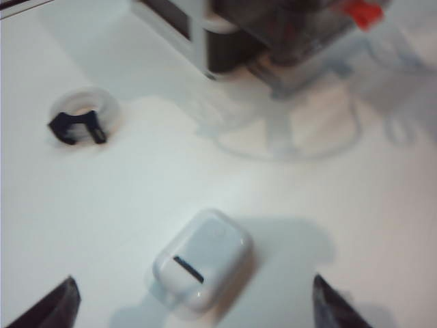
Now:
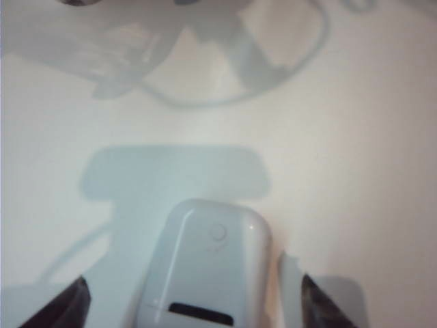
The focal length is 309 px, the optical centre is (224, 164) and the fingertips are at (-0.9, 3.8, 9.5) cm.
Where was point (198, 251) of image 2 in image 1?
[204, 236]
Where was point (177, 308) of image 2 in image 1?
[178, 259]
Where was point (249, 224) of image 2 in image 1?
[240, 236]
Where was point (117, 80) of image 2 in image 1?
[211, 130]
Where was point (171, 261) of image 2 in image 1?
[188, 235]
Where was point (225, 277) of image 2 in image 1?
[211, 256]
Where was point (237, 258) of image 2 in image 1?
[223, 250]
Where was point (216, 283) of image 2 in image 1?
[204, 257]
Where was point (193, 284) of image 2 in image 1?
[193, 252]
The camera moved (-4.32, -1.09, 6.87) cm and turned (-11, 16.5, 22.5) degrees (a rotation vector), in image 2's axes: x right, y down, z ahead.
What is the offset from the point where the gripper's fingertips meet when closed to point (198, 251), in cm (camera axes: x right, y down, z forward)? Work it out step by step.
Match in image 1: (204, 236)
Lens distortion: small
With the camera's turn undone = (204, 236) rotated by (11, -16.5, -22.5) degrees = (133, 198)
Shift in x = 133 - 198 = -65 px
Pixels from centre = 133 - 224 = -91 px
Depth = (focal length * move right - pixels from centre * move ahead) / shift = (309 * (-4.32) - (-91) * 6.87) / (-65) = (-1334.88 - (-625.17)) / (-65) = -709.71 / (-65) = 10.9 cm
Right of the camera = (x - centre x) * depth / focal length = (198 - 224) * 10.9 / 309 = -0.9 cm
Down from the camera = (y - centre y) * depth / focal length = (251 - 164) * 10.9 / 309 = 3.1 cm
Offset = (right, down, depth) - fingertips = (-0.9, 3.1, 10.9) - (-0.9, 3.8, 9.5) = (0.0, -0.7, 1.4) cm
Between the fingers? no
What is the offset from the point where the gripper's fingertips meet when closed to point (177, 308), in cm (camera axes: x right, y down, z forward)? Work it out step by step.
Match in image 1: (178, 259)
Lens distortion: small
With the camera's turn undone = (178, 259) rotated by (11, -16.5, -22.5) degrees = (118, 230)
Shift in y = 230 - 308 = -78 px
Pixels from centre = 230 - 164 = 66 px
Depth = (focal length * move down - pixels from centre * move ahead) / shift = (309 * (-1.09) - 66 * 6.87) / (-78) = (-336.81 - 453.42) / (-78) = -790.23 / (-78) = 10.1 cm
Right of the camera = (x - centre x) * depth / focal length = (177 - 224) * 10.1 / 309 = -1.5 cm
Down from the camera = (y - centre y) * depth / focal length = (308 - 164) * 10.1 / 309 = 4.7 cm
Offset = (right, down, depth) - fingertips = (-1.5, 4.7, 10.1) - (-0.9, 3.8, 9.5) = (-0.6, 0.9, 0.6) cm
Between the fingers? maybe
